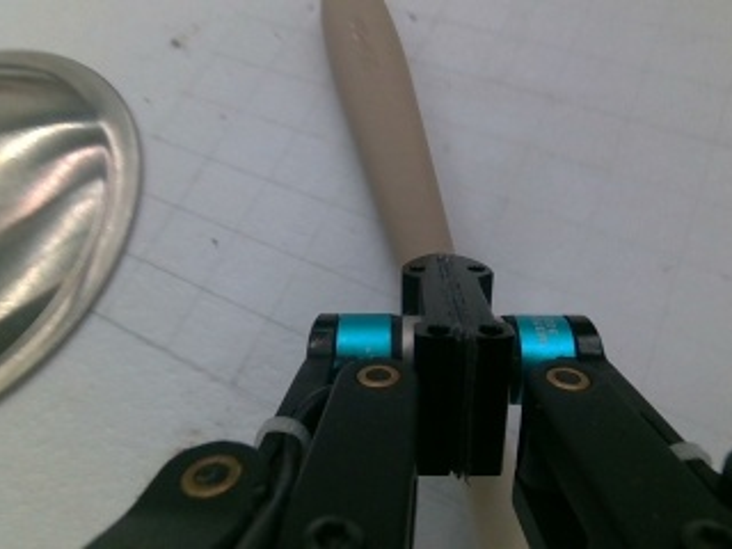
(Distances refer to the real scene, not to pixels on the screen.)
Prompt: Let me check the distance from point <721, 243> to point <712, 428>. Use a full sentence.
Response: A straight line from point <721, 243> to point <712, 428> would be 4.9 cm long.

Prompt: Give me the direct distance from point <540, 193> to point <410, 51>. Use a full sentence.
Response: The distance of point <540, 193> from point <410, 51> is about 6.9 cm.

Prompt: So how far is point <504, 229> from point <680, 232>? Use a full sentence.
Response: The segment joining point <504, 229> and point <680, 232> has a length of 4.7 cm.

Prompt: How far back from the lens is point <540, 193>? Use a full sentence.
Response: Point <540, 193> appears at a camera distance of 14.0 cm.

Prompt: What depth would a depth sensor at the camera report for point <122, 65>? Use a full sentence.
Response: Point <122, 65> appears at a camera distance of 18.9 cm.

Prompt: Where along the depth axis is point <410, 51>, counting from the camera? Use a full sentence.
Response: The estimated depth of point <410, 51> from the camera is 16.8 cm.

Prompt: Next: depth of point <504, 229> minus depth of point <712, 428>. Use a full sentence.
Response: In this image, point <504, 229> is behind point <712, 428> by roughly 2.8 cm.

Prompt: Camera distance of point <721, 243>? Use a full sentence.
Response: In this image, the depth of point <721, 243> is roughly 12.6 cm.

